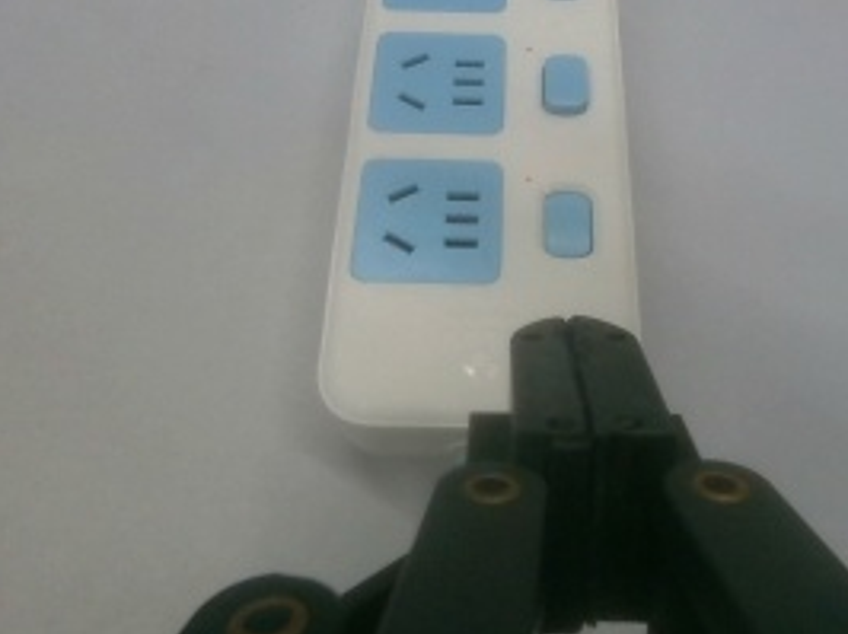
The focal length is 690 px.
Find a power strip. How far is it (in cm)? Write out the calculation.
Position in the image: (476, 186)
Edge pixels: (339, 199), (629, 199)
Apparent span = 629 - 339 = 290 px
True span ≈ 7.0 cm
Depth = focal length · true span / apparent span = 690 · 7.0 / 290 = 16.7 cm
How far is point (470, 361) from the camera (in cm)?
15.0
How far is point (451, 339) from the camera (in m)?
0.15
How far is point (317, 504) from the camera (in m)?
0.17
